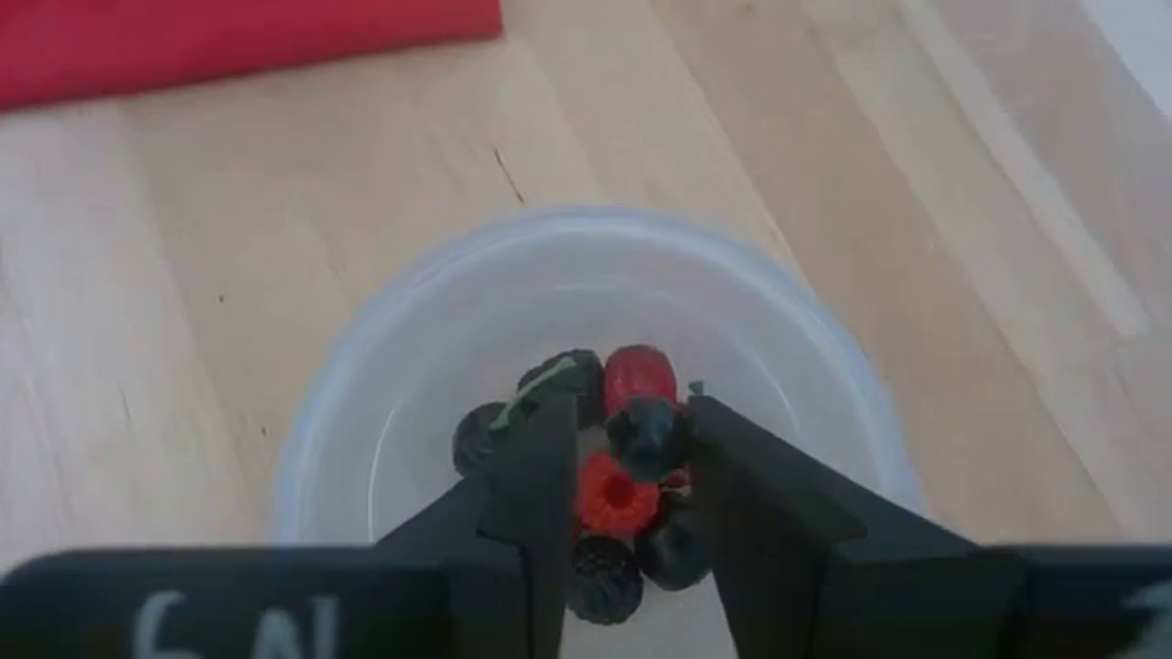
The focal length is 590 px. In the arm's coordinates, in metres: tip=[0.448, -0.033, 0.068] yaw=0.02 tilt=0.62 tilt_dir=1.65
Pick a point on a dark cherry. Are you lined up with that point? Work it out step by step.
Dark cherry: at (645, 436)
Where the gripper would land if lowered vertically: (645, 433)
Offset right in the image ≈ -0.001 m
Offset up in the image ≈ -0.001 m
Image right, in the arm's axes = (cos(yaw), sin(yaw)) = (cos(0.02), sin(0.02)) = (1.000, 0.020)
Image up, in the arm's axes = (-sin(yaw), cos(yaw)) = (-0.020, 1.000)
Move = offset right · image right + offset up · image up = -0.001 · (1.000, 0.020) + (-0.001) · (-0.020, 1.000) = (-0.001, -0.001) m
Target = tip + move = (0.448, -0.033) + (-0.001, -0.001) = (0.447, -0.034) m
Distance to move = √((-0.001)² + (-0.001)²) = 0.001 m
Lined up (within 0.02 m)? 0.001 < 0.02, so yes
